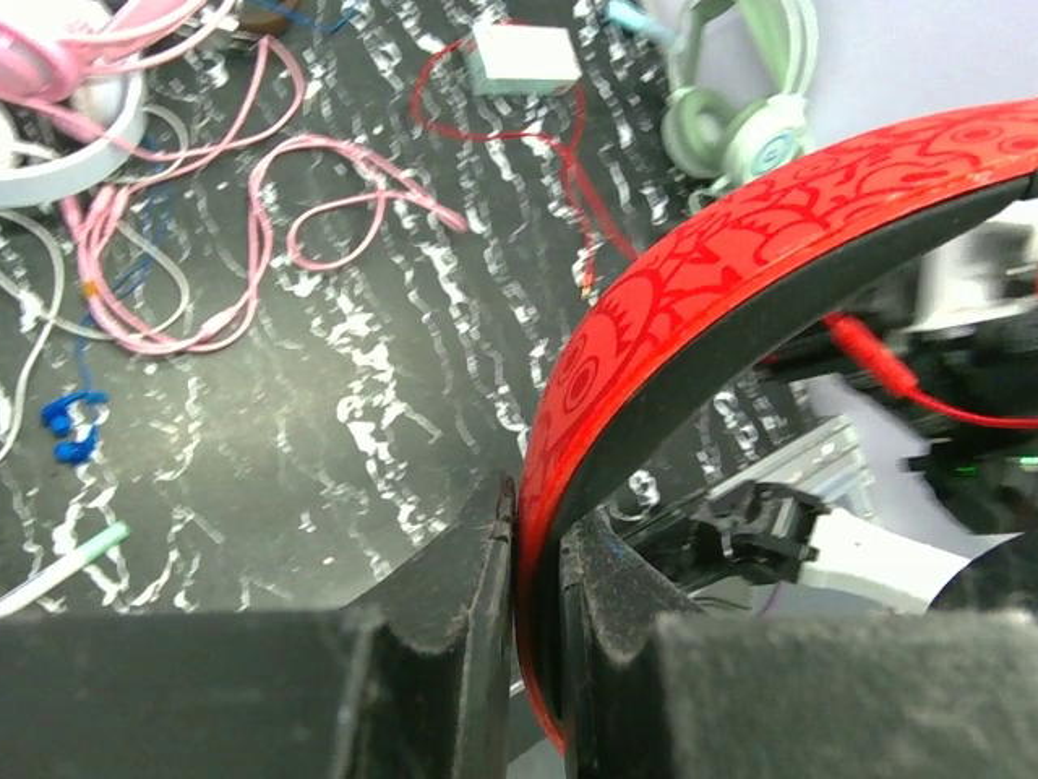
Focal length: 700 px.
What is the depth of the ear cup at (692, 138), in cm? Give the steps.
True size: about 9.8 cm
Edges: (684, 171), (705, 90)
Size in the image = sqrt((705 - 684)^2 + (171 - 90)^2) = 84 px
Depth = focal length * true size / size in the image = 700 * 9.8 / 84 = 81.7 cm
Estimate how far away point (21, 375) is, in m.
0.468
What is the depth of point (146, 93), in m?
0.554
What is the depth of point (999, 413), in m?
0.358
